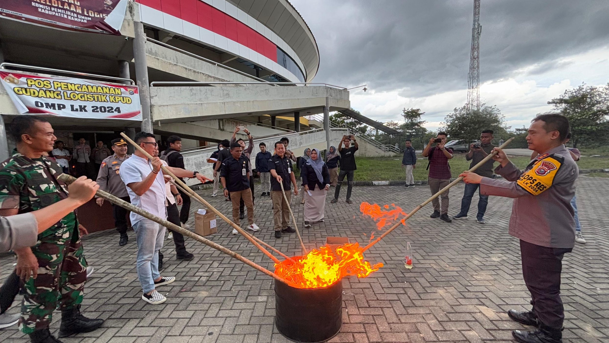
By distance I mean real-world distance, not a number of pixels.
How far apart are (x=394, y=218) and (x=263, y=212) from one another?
423cm

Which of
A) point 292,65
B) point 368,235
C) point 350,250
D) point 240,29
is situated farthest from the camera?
point 292,65

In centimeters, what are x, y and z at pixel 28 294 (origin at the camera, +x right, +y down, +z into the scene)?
(-257, 114, 221)

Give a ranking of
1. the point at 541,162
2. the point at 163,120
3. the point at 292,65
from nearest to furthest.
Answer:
1. the point at 541,162
2. the point at 163,120
3. the point at 292,65

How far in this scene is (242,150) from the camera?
596 centimetres

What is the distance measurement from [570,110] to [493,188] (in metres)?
32.5

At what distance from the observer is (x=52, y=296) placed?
7.53ft

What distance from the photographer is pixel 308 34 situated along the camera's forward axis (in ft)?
84.9

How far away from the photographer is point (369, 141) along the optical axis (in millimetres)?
25414

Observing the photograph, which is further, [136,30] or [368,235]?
[136,30]

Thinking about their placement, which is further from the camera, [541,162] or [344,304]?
[344,304]

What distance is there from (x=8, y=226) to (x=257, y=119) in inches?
939

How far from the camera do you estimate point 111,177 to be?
197 inches

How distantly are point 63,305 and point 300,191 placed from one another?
7.43m

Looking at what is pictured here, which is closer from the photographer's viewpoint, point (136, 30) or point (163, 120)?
point (136, 30)

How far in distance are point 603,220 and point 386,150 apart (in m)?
20.3

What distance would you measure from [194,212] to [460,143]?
1142 inches

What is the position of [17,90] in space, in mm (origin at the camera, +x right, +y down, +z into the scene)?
(-7428, -2084, 6162)

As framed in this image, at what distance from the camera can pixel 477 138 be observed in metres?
27.2

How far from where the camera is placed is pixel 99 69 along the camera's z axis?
11207 mm

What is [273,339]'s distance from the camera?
2565 millimetres

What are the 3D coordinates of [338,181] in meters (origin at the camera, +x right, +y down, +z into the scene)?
(1.17, 0.35, 8.49)

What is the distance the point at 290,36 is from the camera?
2356cm
